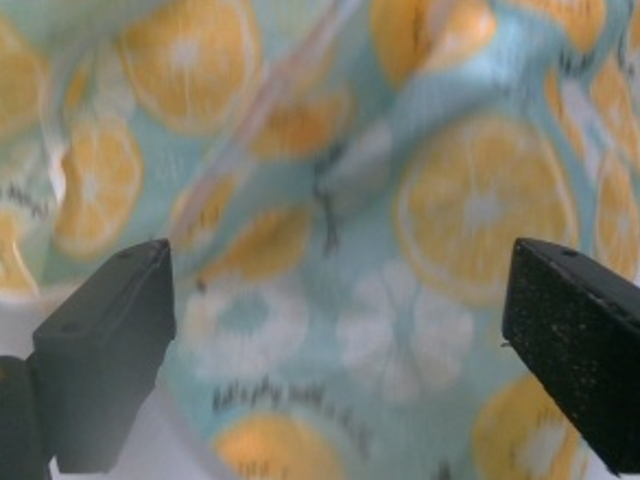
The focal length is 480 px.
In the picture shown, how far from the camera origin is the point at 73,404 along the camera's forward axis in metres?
0.07

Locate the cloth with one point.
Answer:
(326, 195)

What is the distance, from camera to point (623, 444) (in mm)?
73

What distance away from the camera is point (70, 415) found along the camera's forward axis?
0.07 meters

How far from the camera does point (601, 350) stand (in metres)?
0.08

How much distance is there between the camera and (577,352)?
0.08m

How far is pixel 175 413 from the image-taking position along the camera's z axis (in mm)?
174

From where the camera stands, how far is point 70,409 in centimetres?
6.6
